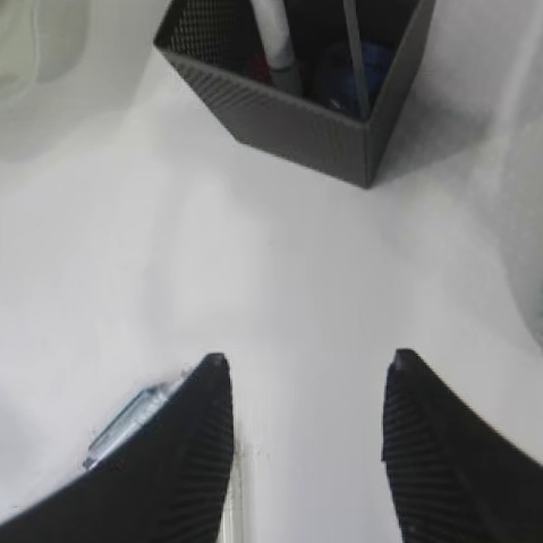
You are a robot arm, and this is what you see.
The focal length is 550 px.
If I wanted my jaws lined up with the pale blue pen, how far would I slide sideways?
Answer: left 79 mm
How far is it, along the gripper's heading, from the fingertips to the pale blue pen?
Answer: 109 mm
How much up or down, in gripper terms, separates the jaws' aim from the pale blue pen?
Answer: down 107 mm
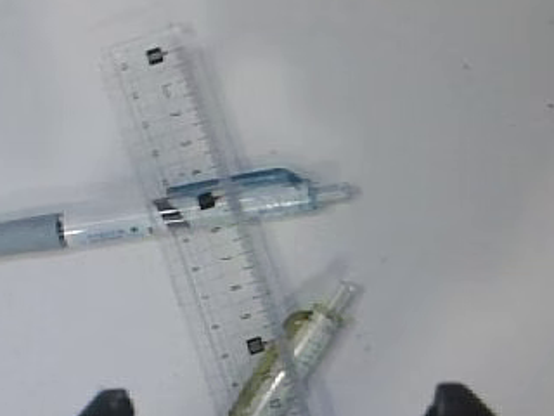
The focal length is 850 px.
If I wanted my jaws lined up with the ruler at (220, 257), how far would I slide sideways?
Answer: left 16 mm
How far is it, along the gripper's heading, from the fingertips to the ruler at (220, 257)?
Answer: 160 mm
